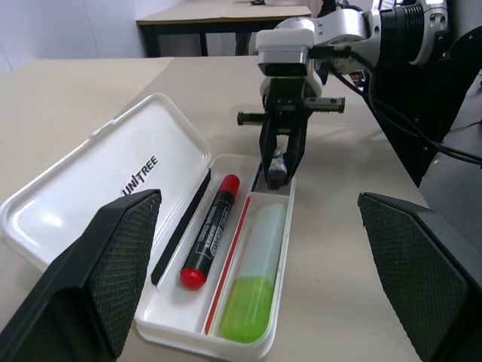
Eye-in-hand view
1. Width across the green marker near (245, 320), please. Use centimetres. Leave out the unit.
2.5
2. Would you mind estimating how wide the red marker near (194, 271) is? Use centimetres. Leave out the unit.
1.8
3. Ranking the red marker near (194, 271) and the green marker near (245, 320) by distance from the camera, which comes out farther?
red marker
4. What's the straight distance from the green marker near (245, 320) over to the red marker near (194, 271)? Use centimetres. Leave out the unit.
5.0
